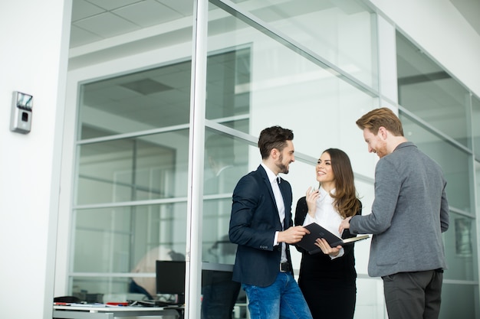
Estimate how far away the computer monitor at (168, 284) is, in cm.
528.5
